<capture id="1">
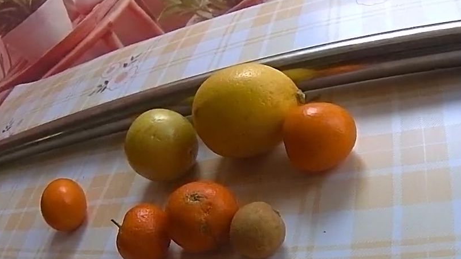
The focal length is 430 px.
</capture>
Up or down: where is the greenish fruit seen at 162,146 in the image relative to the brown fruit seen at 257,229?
up

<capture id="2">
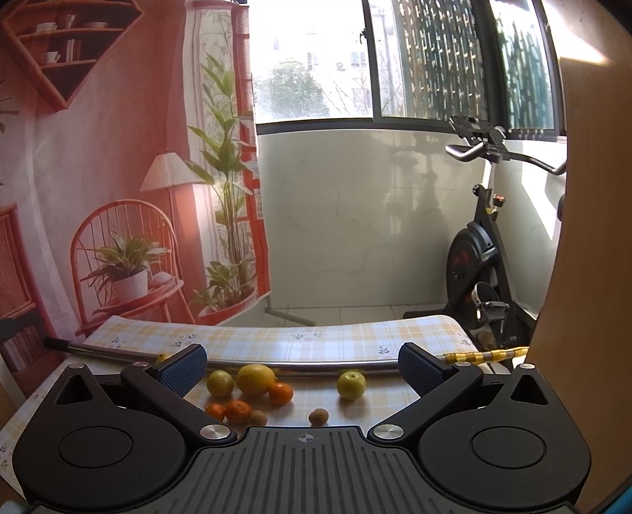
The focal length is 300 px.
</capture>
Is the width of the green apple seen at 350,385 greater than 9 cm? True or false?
False

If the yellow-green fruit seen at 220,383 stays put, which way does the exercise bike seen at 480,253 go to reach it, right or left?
left

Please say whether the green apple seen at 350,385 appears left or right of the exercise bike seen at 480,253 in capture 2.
left

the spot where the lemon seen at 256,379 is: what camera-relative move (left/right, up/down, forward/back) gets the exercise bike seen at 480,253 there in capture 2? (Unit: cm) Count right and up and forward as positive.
-79.0, -25.6, -60.3

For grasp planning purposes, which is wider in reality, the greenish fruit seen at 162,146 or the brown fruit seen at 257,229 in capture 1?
greenish fruit

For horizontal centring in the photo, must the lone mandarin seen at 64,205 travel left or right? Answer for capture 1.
right

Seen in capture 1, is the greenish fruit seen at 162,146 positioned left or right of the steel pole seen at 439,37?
left

